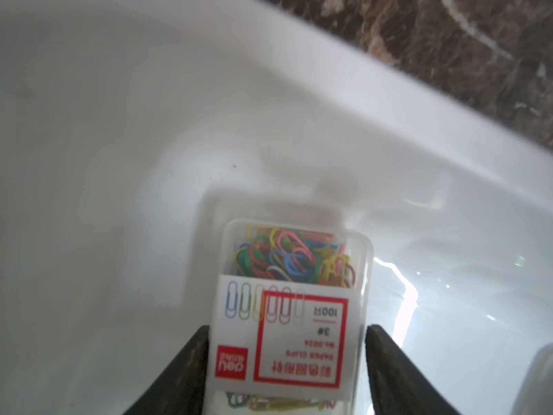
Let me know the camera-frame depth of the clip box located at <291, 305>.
7.6 centimeters

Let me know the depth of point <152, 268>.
10.1 centimeters

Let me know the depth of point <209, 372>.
7.6 centimeters

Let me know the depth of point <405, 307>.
9.8 centimeters

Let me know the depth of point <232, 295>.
7.7 centimeters

